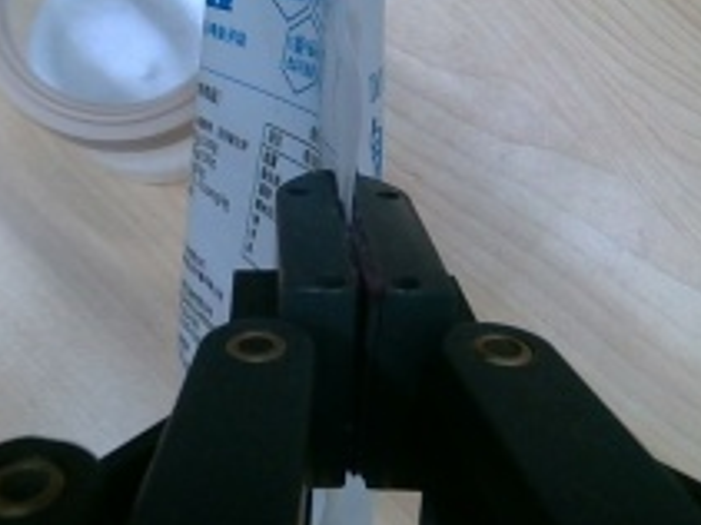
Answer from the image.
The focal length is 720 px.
**How far off is point (24, 430) from whoever took this picture?**
25.7 cm.

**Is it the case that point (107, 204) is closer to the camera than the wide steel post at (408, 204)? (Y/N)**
Not in this picture.

